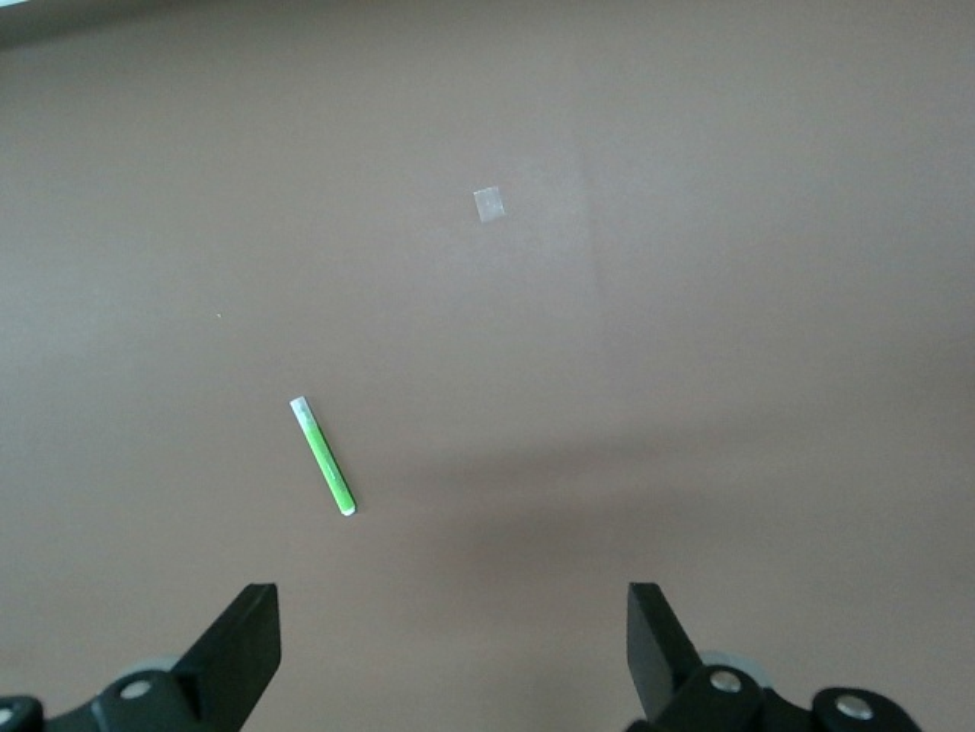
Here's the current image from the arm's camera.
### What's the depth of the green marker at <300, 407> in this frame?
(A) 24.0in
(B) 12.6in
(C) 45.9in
(A)

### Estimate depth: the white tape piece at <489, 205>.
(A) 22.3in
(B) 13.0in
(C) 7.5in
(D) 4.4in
(A)

